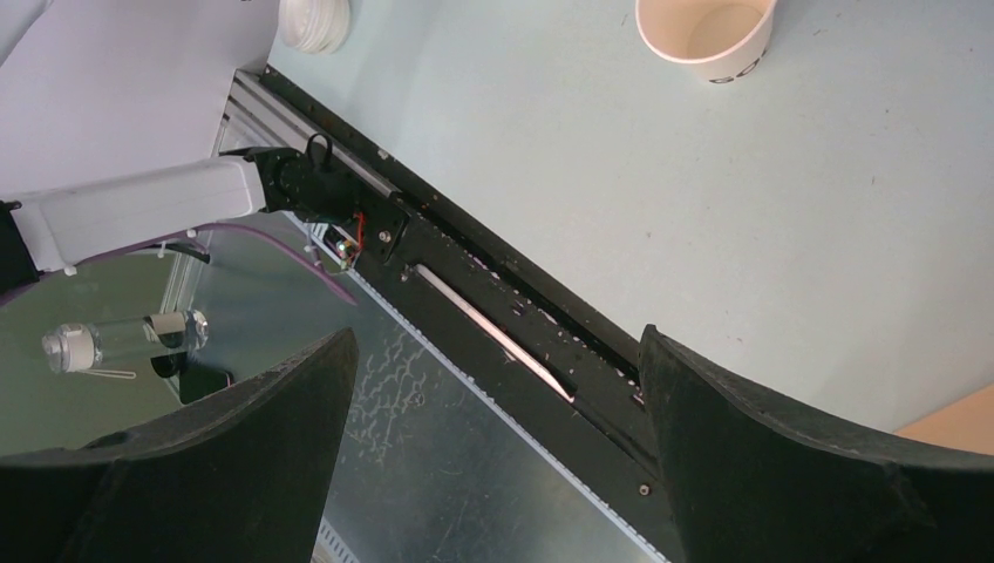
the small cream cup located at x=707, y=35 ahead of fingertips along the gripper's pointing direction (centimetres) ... 33.7
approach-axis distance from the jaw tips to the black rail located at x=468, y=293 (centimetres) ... 26.4
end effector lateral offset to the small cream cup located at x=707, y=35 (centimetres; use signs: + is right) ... 17.2
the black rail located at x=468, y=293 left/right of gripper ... left
